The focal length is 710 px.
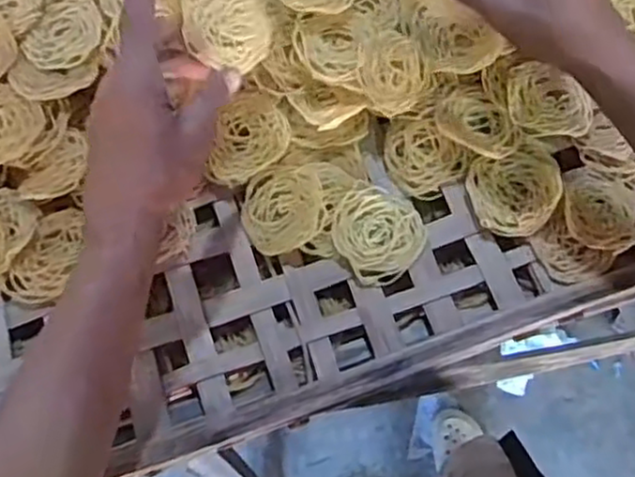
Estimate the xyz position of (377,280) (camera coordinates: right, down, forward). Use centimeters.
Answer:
(4.3, 2.9, 49.7)

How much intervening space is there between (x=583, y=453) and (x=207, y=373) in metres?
1.050

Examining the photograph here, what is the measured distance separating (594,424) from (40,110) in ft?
3.804

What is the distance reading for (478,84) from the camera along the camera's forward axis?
0.543 m

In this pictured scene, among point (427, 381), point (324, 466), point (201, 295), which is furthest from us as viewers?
point (324, 466)

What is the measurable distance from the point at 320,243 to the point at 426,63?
0.537 feet

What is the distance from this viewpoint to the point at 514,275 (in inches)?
19.61

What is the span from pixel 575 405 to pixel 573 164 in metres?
0.929

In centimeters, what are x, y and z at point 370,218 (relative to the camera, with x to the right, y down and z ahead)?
(3.8, -1.4, 50.5)

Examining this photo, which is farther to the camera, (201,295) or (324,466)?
(324,466)

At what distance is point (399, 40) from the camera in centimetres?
52.9

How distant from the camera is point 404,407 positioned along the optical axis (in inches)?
53.63

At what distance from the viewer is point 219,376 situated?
0.477 m

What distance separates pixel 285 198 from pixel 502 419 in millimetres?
971

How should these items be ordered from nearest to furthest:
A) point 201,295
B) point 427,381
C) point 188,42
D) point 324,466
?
point 188,42 < point 201,295 < point 427,381 < point 324,466

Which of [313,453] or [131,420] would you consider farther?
[313,453]

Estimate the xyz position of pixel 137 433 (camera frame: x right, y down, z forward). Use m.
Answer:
(-0.114, 0.124, 0.463)

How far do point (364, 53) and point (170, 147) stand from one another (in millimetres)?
179

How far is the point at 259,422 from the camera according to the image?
45.6 cm

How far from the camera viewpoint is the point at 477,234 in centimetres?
50.3

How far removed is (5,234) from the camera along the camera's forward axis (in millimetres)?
509

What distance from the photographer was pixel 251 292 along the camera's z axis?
1.650 feet

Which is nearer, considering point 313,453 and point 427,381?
point 427,381
